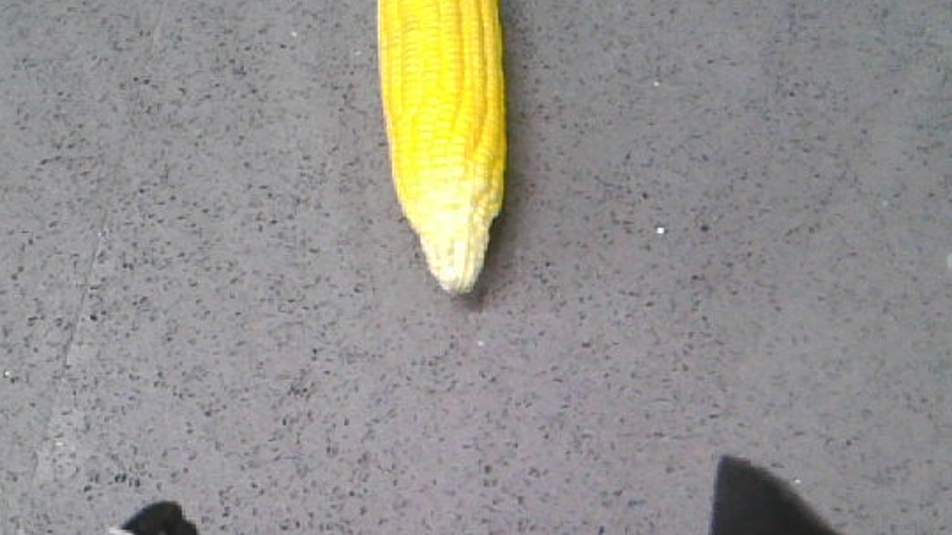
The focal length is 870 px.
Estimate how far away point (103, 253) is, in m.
0.337
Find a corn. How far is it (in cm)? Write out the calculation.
Pixel: (440, 27)
Edge pixels: (384, 109), (504, 101)
Span in pixels = √((504 − 384)² + (109 − 101)²) = 120 px
Actual span ≈ 4.5 cm
Distance = focal length × actual span / span in pixels = 870 × 4.5 / 120 = 32.6 cm
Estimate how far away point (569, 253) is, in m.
0.336
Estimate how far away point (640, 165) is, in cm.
36.0
